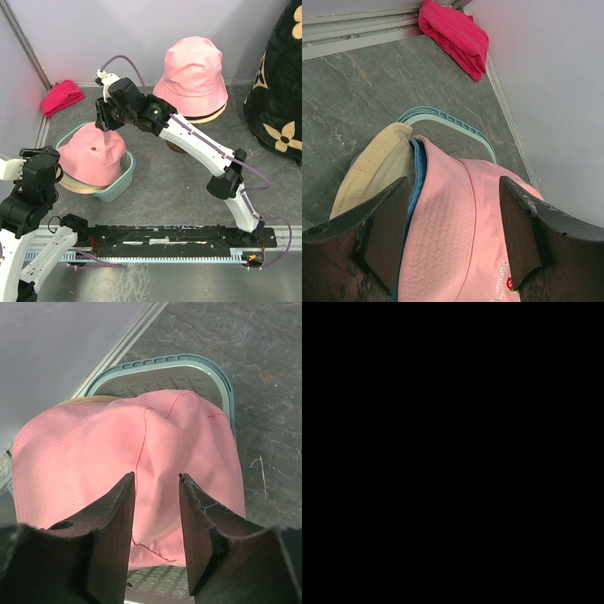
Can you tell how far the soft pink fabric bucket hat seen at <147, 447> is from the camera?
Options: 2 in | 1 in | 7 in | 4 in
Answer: 7 in
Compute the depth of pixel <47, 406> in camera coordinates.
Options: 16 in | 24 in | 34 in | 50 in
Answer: 24 in
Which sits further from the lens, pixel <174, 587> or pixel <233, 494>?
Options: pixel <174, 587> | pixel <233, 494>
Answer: pixel <174, 587>
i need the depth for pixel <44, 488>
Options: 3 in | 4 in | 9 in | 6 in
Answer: 9 in
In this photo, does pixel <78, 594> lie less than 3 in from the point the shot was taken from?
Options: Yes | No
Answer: Yes
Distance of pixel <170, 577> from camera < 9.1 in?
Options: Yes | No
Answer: No
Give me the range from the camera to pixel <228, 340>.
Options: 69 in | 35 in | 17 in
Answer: 17 in
